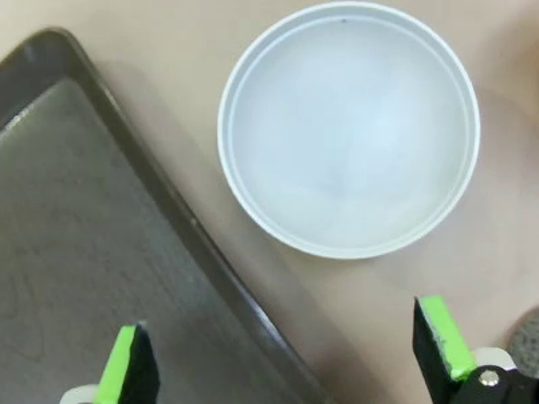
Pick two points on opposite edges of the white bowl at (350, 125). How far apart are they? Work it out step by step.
Real size ≈ 12.9 cm
Edge pixels: (349, 2), (349, 258)
Size in pixels = 258 − 2 = 256 px
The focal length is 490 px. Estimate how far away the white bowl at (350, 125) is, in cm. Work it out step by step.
Distance from the camera = focal length × real size / size in pixels = 490 × 12.9 / 256 = 24.7 cm
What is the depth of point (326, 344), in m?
0.233
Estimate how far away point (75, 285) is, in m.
0.241
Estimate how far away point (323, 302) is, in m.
0.237
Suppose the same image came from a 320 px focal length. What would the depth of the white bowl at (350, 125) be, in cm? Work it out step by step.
Distance from the camera = focal length × real size / size in pixels = 320 × 12.9 / 256 = 16.1 cm
